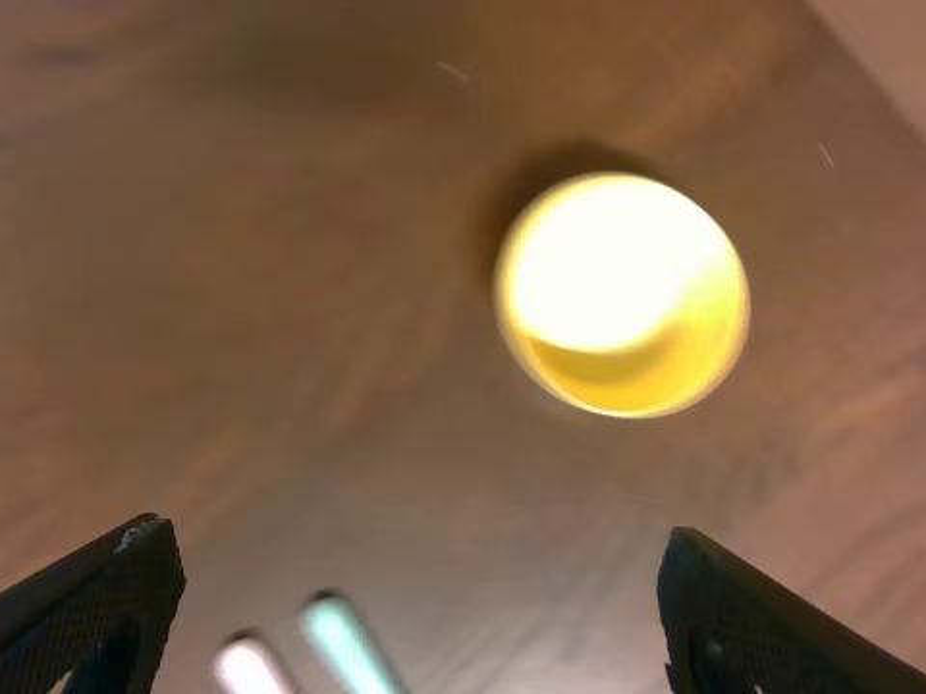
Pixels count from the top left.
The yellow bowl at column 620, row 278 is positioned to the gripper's right.
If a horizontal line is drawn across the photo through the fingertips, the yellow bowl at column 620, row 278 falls above it.
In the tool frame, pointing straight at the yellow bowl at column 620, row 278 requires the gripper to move down.
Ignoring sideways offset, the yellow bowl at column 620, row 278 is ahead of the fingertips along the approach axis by 268 mm.
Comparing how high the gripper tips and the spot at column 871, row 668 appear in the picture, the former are higher.
